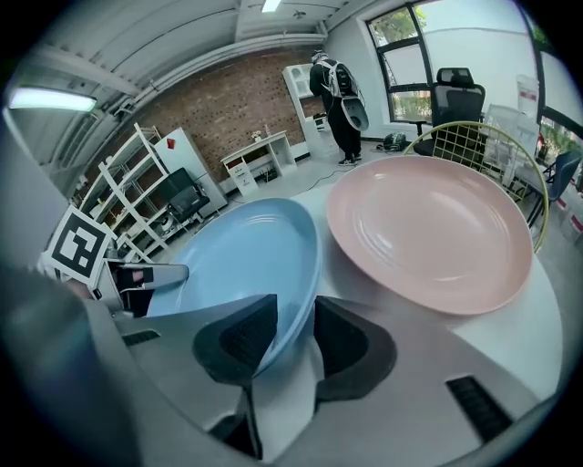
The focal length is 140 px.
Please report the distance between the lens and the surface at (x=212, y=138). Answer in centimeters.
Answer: 206.2
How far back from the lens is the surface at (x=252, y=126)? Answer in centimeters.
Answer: 222.8
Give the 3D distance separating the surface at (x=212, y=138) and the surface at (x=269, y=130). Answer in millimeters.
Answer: 1064
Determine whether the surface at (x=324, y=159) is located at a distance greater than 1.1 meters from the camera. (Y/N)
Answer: Y
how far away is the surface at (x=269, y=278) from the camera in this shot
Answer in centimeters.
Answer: 14.1
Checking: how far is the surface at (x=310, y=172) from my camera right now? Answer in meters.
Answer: 2.103
